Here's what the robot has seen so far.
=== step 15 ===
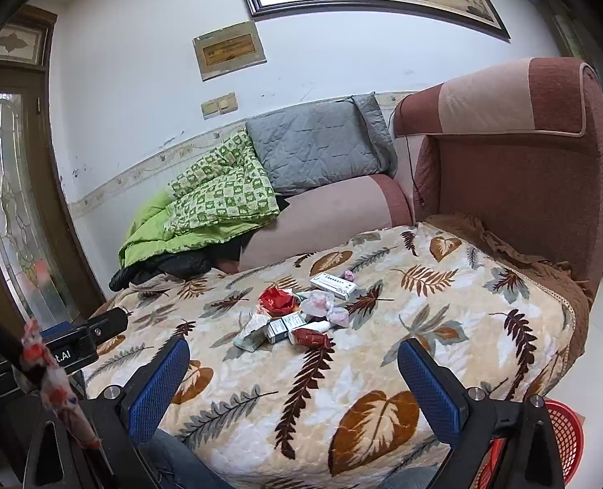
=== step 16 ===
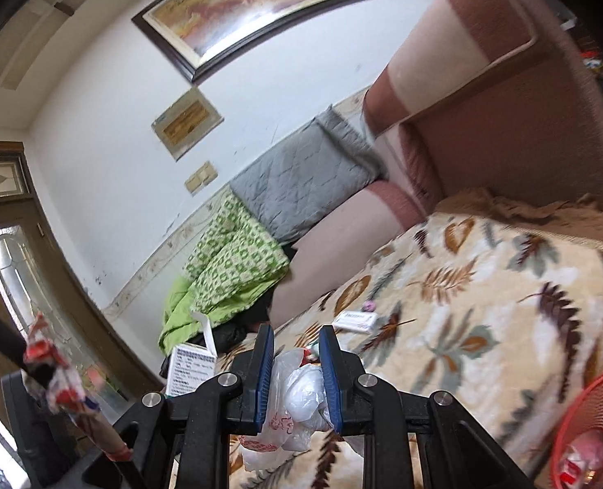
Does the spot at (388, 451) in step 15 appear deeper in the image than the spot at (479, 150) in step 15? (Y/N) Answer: N
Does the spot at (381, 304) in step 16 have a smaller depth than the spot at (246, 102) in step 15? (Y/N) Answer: Y
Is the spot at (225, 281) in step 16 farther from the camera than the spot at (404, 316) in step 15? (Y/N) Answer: Y
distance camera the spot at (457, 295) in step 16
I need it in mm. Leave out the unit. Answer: 397
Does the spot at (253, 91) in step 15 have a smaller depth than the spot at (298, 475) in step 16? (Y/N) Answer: N
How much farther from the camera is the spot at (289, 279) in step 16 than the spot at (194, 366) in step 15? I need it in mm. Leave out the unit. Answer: 528
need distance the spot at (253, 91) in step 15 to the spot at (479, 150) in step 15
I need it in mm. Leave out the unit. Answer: 943
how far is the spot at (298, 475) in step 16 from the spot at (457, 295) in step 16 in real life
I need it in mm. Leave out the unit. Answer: 415
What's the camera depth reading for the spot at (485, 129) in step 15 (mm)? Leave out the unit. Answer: 494
